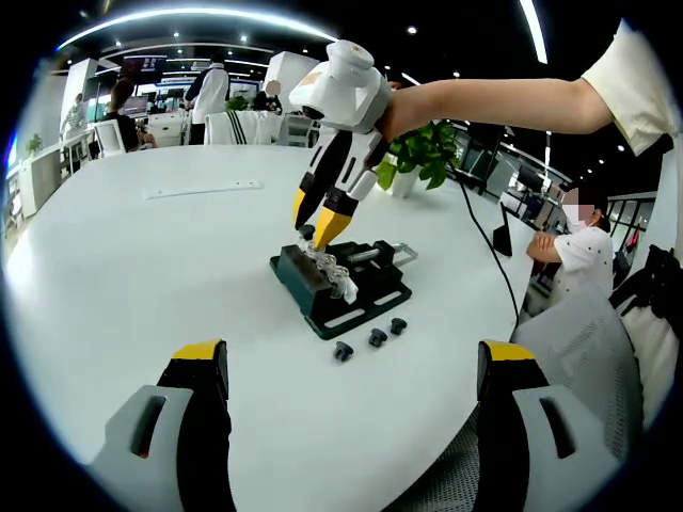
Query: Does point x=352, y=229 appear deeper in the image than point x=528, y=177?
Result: nope
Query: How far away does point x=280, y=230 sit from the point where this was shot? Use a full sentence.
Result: The distance from the camera to point x=280, y=230 is 37.9 cm.
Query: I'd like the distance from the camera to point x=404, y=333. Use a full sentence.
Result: From the lens, point x=404, y=333 is about 25.3 cm away.
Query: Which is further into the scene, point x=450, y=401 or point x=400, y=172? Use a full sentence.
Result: Between point x=450, y=401 and point x=400, y=172, the one lying at greater depth is point x=400, y=172.
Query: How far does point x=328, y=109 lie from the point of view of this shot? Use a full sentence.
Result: Point x=328, y=109 lies at roughly 15.6 cm from the camera.
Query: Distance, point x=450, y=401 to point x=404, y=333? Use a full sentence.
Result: Measured point to point, point x=450, y=401 and point x=404, y=333 are 10.3 cm apart.
